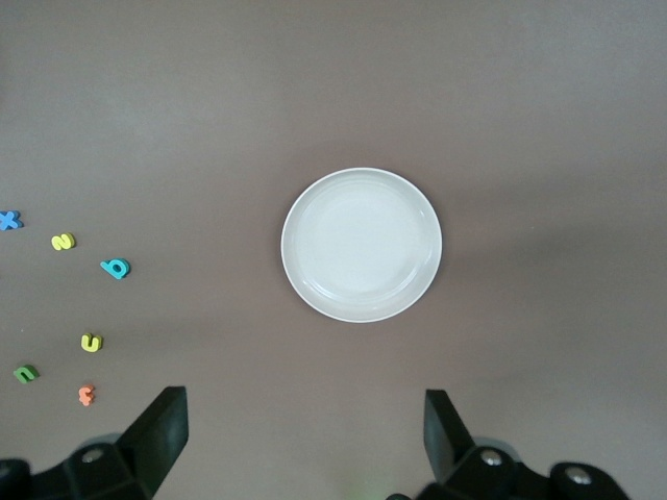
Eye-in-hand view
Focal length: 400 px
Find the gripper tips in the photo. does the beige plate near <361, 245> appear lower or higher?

In the photo, the beige plate near <361, 245> appears higher than the gripper tips.

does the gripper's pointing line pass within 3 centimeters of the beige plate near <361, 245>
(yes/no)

No.

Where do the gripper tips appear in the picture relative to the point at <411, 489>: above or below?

In the picture, the gripper tips are above the point at <411, 489>.

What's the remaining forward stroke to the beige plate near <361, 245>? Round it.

That'd be 0.36 meters.

